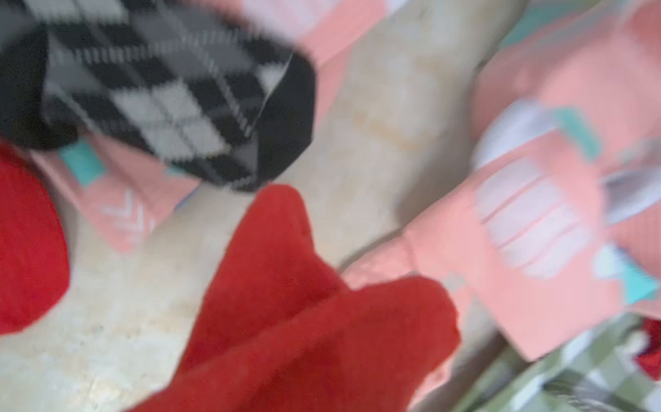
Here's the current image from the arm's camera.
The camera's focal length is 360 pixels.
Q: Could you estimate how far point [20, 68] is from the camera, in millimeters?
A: 138 mm
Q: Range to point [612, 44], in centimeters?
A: 17.4 cm
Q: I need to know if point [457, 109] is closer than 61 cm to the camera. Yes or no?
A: Yes
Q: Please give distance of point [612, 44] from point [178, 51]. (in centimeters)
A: 19.9 cm
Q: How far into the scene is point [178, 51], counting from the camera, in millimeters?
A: 160 mm
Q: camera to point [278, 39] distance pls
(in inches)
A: 6.5 in
